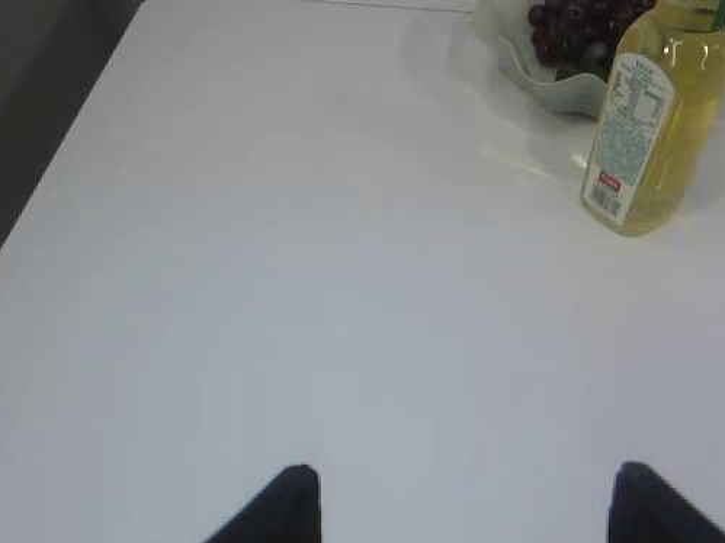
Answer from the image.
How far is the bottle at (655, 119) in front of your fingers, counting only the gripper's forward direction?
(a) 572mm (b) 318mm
(b)
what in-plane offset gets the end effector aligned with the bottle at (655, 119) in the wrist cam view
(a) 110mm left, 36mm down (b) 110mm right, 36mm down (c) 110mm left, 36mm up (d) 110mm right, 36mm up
(d)
